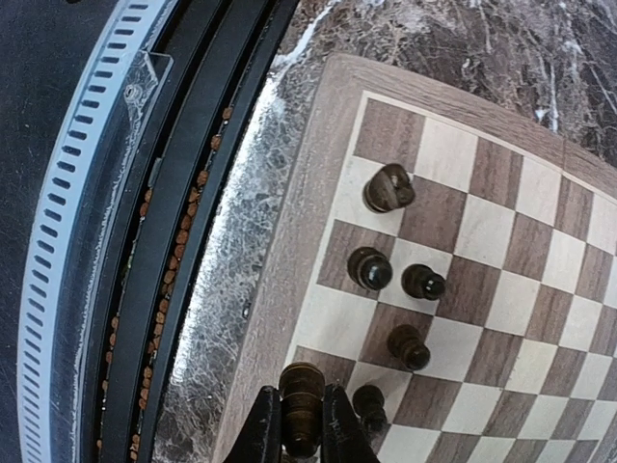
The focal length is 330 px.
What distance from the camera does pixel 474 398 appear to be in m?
0.144

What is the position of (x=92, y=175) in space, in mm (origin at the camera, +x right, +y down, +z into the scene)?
(-127, -35, 173)

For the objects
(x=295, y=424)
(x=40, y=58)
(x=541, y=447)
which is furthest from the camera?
(x=40, y=58)

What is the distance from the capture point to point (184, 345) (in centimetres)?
17.5

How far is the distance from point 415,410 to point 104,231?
0.651ft

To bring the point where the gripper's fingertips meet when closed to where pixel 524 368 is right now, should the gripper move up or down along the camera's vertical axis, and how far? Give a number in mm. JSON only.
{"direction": "down", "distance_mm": 23}

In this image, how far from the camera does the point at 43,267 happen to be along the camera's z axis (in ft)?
0.574

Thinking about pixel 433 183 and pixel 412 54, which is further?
pixel 412 54

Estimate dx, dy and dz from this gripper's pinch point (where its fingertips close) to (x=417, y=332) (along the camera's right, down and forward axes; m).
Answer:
(0.054, -0.006, 0.047)

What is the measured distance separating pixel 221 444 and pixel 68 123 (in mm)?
218

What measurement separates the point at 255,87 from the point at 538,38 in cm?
20.8

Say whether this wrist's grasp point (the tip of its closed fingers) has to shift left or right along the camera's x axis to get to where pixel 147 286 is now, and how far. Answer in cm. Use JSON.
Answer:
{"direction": "left", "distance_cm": 8.8}

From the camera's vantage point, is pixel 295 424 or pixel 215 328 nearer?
pixel 295 424

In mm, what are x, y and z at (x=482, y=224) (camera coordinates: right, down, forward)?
(89, -4, 145)

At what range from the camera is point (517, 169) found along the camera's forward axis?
144 mm

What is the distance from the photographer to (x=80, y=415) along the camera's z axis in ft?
0.573

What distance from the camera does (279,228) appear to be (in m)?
0.150

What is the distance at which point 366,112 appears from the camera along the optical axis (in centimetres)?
14.8

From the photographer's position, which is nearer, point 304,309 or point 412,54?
point 304,309

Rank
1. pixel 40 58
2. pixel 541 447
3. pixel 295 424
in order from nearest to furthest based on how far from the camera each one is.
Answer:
pixel 295 424 < pixel 541 447 < pixel 40 58

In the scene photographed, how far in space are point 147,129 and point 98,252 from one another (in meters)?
0.078

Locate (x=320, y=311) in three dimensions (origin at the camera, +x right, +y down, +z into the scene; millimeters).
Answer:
(10, 36, 148)

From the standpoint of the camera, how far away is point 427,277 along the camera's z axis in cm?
12.2

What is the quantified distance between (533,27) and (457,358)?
0.772 ft

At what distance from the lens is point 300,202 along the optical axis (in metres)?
0.149

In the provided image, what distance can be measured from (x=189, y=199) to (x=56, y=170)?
100mm

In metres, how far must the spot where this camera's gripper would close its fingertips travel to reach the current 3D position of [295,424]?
0.020
